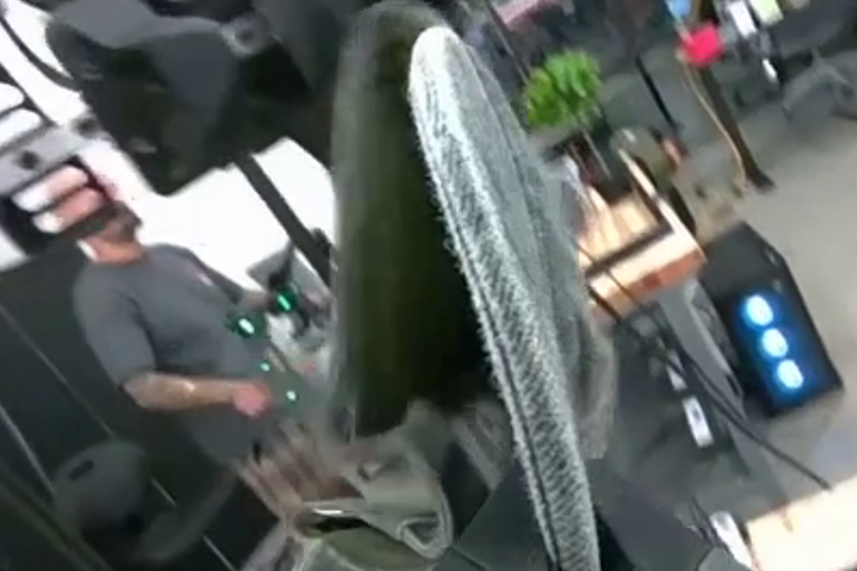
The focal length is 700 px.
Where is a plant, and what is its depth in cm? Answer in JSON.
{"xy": [560, 98], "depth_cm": 196.9}
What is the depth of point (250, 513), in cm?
316.2
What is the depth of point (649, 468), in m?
2.236
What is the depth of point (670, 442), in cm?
226.0
